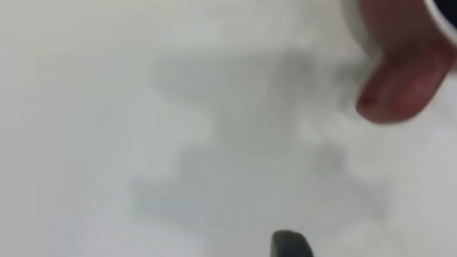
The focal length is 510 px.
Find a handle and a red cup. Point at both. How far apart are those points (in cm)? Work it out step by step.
Handle: pixel (407, 79), depth ≈ 23.1 cm
Red cup: pixel (417, 38), depth ≈ 22.2 cm
Offset across the image ≈ 1.6 cm
Depth offset = 23.1 - 22.2 = 0.9 cm
Distance = √(offset across the image² + depth offset²) = √(1.6² + 0.9²) = 1.8 cm
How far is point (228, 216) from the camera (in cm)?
32.8
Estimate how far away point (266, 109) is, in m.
0.313
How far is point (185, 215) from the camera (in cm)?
33.1
